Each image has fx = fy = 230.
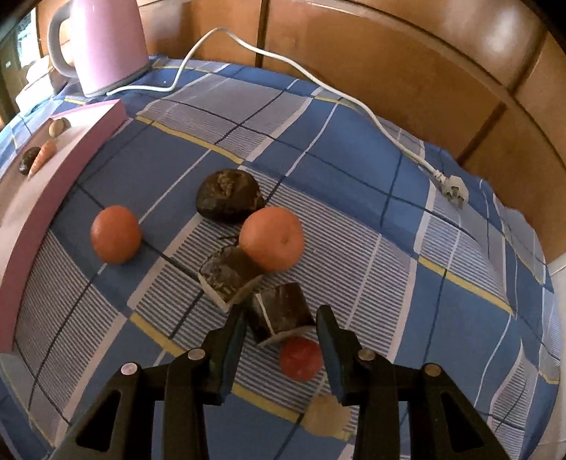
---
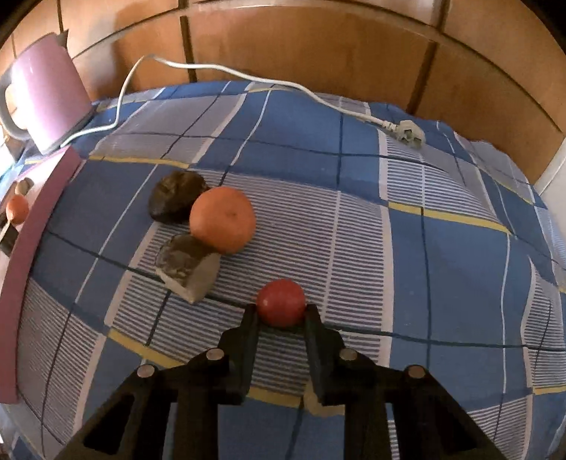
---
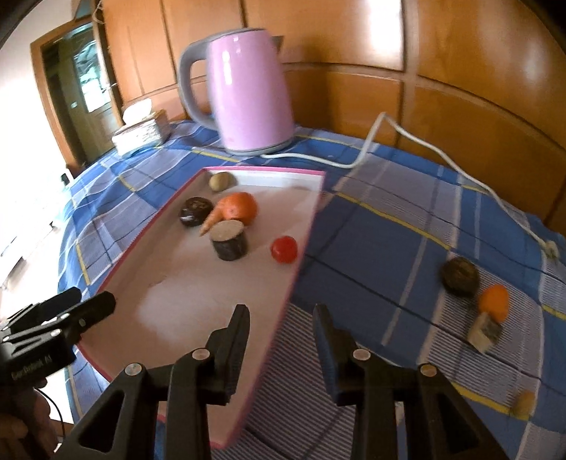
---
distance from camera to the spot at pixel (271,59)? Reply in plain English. Roughly 303 millimeters.
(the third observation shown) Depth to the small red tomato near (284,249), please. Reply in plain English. Depth: 205 millimeters.
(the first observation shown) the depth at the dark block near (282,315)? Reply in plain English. The depth is 107 millimeters.
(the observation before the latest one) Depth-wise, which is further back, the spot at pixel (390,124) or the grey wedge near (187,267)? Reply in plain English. The spot at pixel (390,124) sits farther back.
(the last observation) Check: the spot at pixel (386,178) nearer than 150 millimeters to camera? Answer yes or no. no
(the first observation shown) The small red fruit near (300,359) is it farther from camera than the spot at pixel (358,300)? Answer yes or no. no
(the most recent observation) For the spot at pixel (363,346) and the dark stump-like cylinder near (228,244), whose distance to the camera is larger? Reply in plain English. The dark stump-like cylinder near (228,244), by depth.
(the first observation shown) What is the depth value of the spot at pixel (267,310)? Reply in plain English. It's about 108 millimeters away.
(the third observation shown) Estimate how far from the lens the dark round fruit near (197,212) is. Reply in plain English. Depth: 258 millimeters.
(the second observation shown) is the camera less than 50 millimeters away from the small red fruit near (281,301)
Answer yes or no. no
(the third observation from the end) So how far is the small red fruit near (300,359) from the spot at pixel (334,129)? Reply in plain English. roughly 230 millimeters
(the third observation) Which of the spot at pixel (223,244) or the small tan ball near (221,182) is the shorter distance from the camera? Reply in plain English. I'd say the spot at pixel (223,244).
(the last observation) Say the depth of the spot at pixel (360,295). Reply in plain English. The camera is 190 millimeters from the spot at pixel (360,295).
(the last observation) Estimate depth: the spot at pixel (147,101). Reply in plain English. 538 millimeters, roughly.
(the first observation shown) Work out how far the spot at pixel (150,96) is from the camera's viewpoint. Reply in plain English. It's 243 millimeters away.
